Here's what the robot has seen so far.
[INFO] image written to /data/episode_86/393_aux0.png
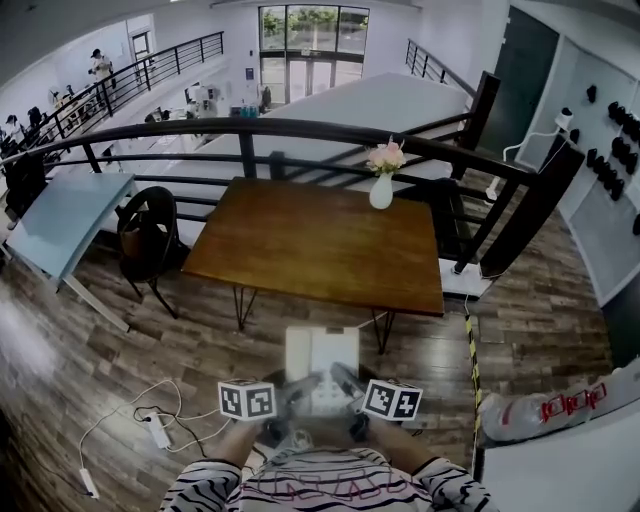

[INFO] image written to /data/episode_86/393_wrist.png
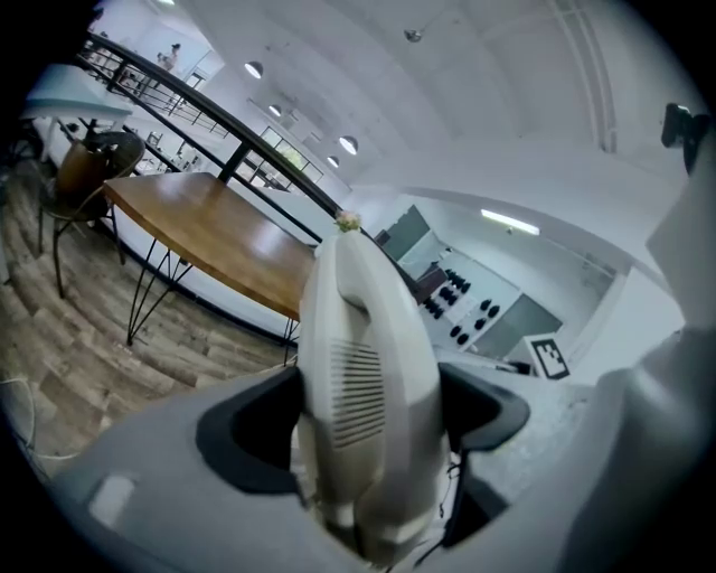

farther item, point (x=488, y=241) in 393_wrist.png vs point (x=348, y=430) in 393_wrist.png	point (x=488, y=241) in 393_wrist.png
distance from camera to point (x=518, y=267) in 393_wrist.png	3.03 metres
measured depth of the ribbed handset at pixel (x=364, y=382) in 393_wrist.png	0.08 metres
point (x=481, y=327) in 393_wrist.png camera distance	3.17 metres
